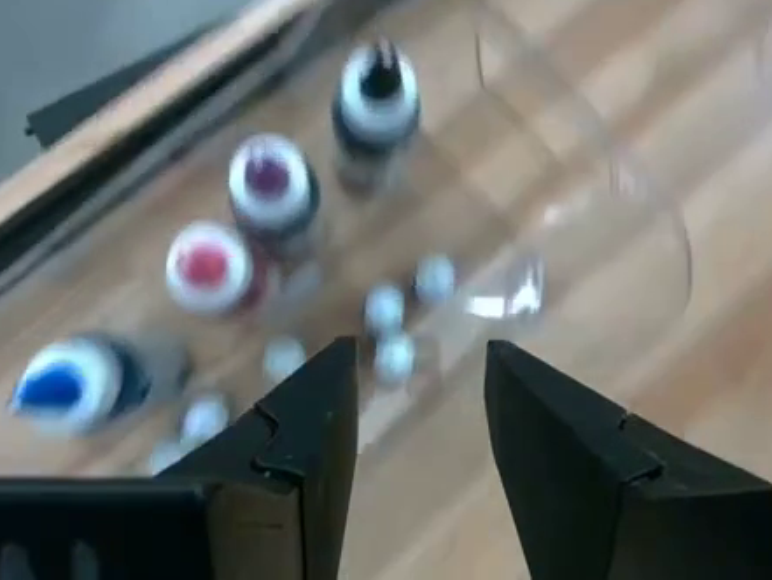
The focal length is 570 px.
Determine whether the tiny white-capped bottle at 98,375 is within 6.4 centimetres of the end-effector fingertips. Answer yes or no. no
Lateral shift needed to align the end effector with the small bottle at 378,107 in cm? 1.1 centimetres left
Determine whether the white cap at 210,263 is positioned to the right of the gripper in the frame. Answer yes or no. no
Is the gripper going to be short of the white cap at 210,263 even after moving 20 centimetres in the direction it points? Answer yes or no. no
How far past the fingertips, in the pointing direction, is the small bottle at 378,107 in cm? about 12.1 centimetres
